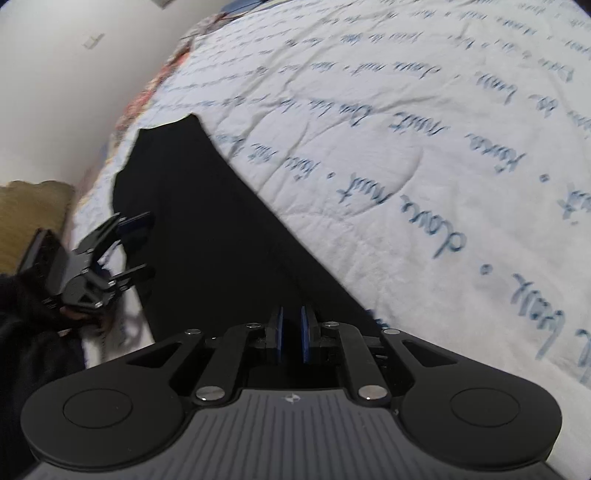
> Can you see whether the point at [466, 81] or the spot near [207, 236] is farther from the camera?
The spot near [207, 236], by depth.
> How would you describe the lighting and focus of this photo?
The lighting is soft and rather dim, and the photo is slightly soft, with the background blurrier than the foreground.
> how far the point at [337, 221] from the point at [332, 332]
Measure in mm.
approx 87 millimeters
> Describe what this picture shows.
A long piece of black fabric lies on a white quilted cover printed with blue cursive writing, with a dark gripper in the foreground and another gripper at the left.
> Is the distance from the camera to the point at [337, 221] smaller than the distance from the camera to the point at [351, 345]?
No
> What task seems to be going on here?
A piece of black fabric seems to be being handled, perhaps folded or straightened, with two grippers.
